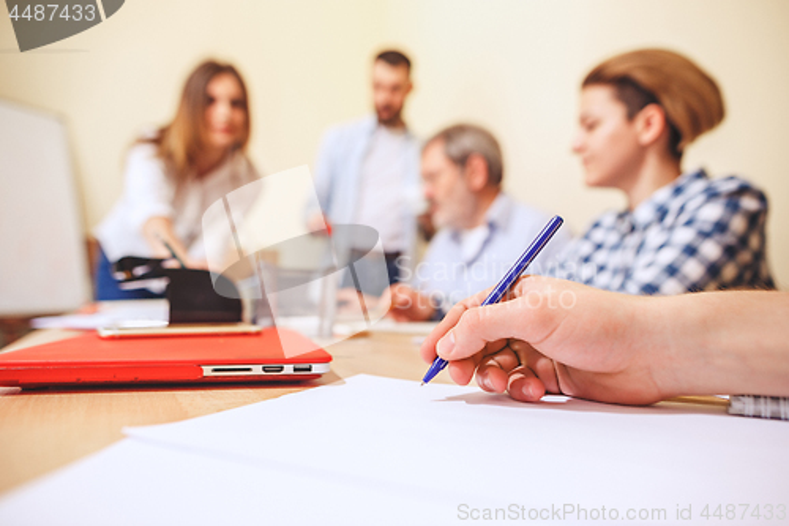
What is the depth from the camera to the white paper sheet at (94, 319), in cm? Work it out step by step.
Edge pixels: (31, 322), (168, 308)
Physical span parallel to the image plane ≈ 25.5 cm
Apparent span = √((168 − 31)² + (322 − 308)²) = 138 px
Focal length ≈ 480 px
Depth = focal length × physical span / apparent span = 480 × 25.5 / 138 = 88.7 cm
